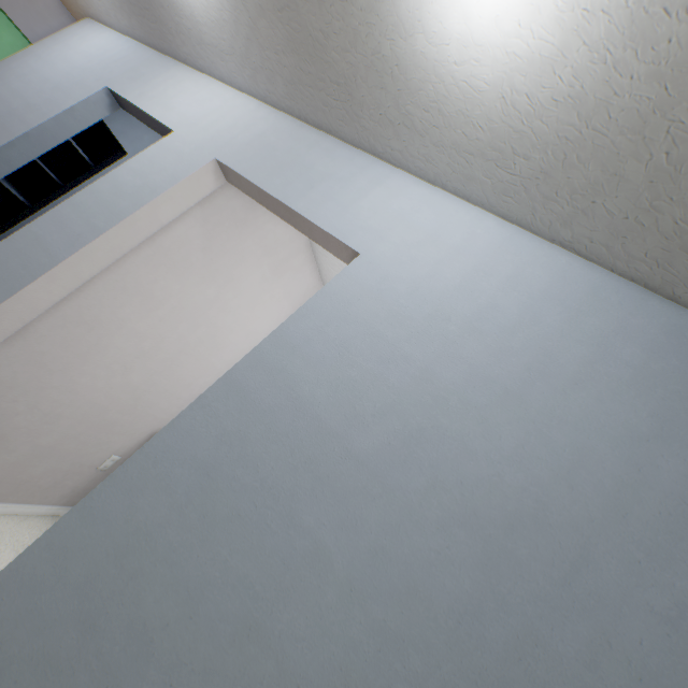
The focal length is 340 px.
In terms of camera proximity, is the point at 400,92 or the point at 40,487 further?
the point at 40,487

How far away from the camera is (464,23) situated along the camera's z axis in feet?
2.72

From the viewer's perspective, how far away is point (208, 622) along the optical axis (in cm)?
74

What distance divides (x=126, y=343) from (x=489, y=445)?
1925 millimetres

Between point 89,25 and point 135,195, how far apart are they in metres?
2.22

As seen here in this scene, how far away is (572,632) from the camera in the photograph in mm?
655

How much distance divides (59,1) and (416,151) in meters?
3.67

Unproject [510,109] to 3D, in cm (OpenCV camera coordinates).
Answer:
(43, -61, 89)

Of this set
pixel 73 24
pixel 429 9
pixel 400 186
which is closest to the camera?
pixel 429 9

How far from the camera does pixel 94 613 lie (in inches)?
30.8

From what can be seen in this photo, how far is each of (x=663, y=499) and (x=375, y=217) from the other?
3.56 ft

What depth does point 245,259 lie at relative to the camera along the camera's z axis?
85.6 inches

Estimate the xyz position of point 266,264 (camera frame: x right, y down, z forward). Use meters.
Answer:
(-0.53, -0.53, 2.33)

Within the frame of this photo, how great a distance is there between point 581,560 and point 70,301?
2051mm

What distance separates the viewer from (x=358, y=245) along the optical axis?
1179 mm

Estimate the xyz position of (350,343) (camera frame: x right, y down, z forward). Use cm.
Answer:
(2, 0, 101)

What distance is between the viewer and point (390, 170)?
133cm

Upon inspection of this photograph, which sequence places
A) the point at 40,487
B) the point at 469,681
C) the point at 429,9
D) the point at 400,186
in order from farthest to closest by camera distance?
the point at 40,487, the point at 400,186, the point at 429,9, the point at 469,681

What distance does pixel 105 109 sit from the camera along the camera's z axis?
2072mm

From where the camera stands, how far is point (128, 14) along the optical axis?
2082mm

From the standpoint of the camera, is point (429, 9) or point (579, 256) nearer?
point (429, 9)

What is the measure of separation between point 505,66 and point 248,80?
1.31m

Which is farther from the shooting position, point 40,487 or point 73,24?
point 73,24
